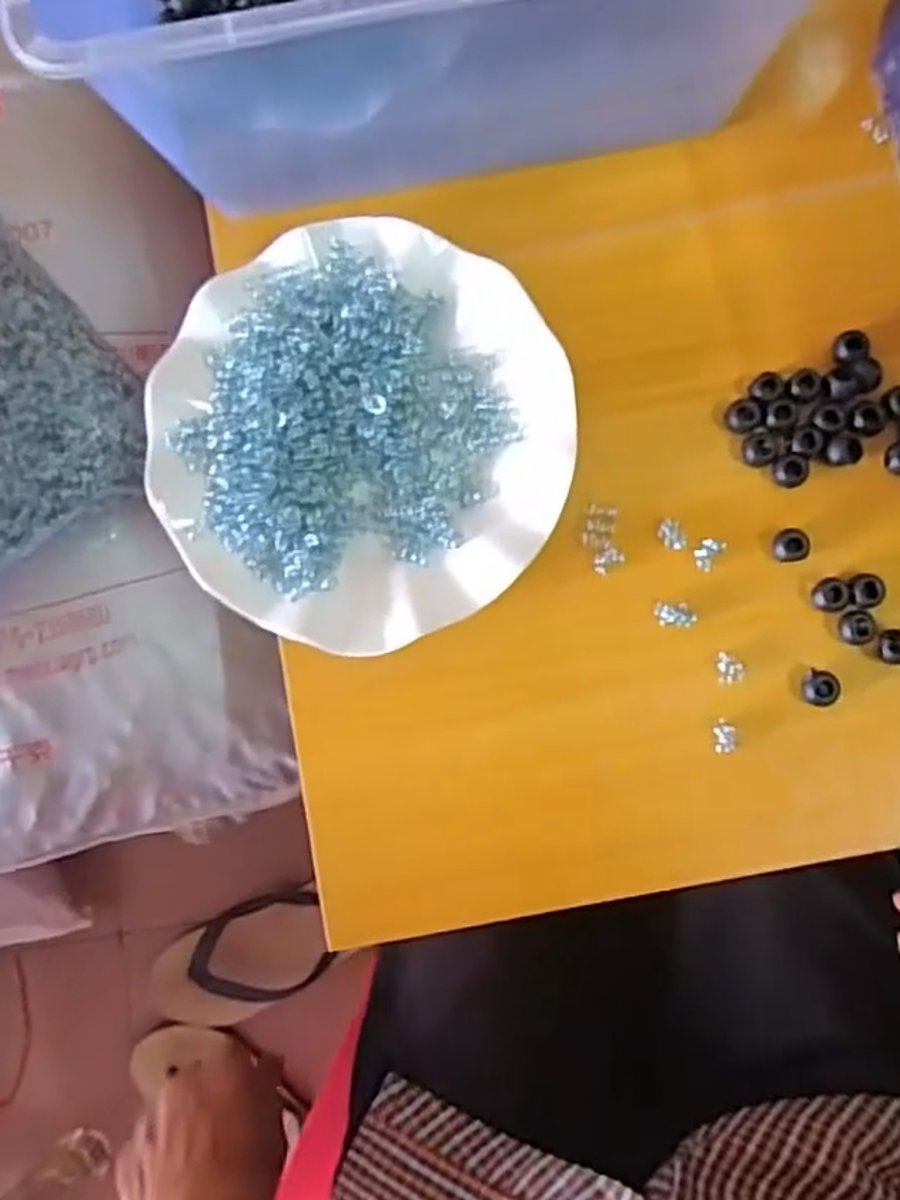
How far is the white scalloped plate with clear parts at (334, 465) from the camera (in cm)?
40.3
